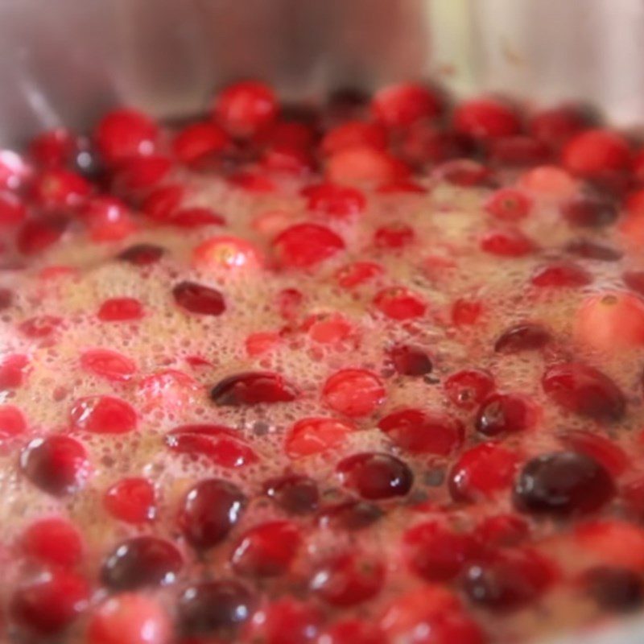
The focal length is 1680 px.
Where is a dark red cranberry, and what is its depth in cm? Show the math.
Pixel: (563, 485)
Edges: (514, 486), (613, 482)
Span in the image = sqrt((613 - 514)**2 + (486 - 482)**2) = 99 px
Real span ~ 1.8 cm
Distance = focal length * real span / span in the image = 1680 * 1.8 / 99 = 30.5 cm
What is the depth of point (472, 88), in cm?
42.6
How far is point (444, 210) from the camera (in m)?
0.392
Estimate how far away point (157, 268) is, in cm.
37.7
